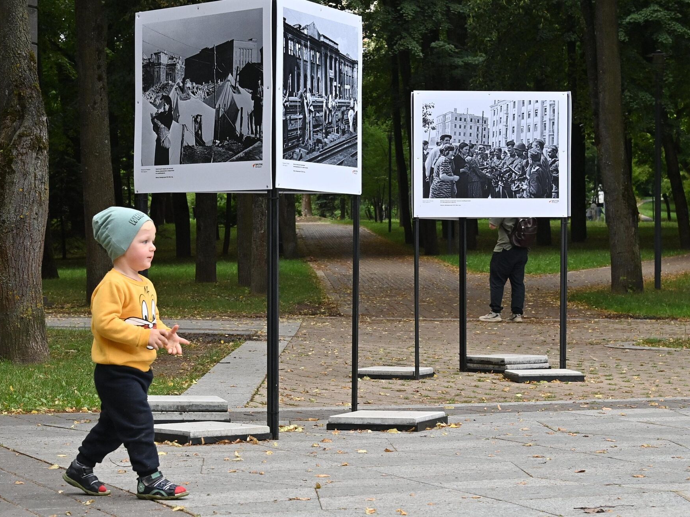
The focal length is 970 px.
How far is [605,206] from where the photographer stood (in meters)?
21.0

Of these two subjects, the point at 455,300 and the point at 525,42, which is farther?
the point at 525,42

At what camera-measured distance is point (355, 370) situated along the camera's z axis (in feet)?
25.3

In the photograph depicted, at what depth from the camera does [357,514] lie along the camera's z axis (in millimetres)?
4519

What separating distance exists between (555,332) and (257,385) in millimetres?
6869

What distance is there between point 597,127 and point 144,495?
18.0 meters

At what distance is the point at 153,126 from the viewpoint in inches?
301

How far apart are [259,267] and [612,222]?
7.51 meters

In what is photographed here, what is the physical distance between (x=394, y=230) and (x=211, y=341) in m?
46.3

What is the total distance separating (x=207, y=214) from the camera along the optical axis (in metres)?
24.4

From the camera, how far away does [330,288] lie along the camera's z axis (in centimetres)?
2427

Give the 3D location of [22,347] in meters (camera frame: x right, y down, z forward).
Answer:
(-3.49, 0.96, 10.48)

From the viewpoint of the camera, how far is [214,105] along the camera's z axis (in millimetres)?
7259

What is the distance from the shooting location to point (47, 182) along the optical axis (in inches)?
425

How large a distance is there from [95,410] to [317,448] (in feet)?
7.67

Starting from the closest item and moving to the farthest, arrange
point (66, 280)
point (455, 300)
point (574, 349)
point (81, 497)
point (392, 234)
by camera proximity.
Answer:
point (81, 497), point (574, 349), point (455, 300), point (66, 280), point (392, 234)

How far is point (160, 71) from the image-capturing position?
760cm

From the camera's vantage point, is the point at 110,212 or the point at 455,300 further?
the point at 455,300

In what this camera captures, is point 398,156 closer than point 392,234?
Yes

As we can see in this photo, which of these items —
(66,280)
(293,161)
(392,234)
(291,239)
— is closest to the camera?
(293,161)

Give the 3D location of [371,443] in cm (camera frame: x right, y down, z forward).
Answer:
(18, 125, 654)

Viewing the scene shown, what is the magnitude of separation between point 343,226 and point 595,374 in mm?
56407

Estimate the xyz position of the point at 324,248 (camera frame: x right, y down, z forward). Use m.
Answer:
(-0.93, -0.44, 43.26)
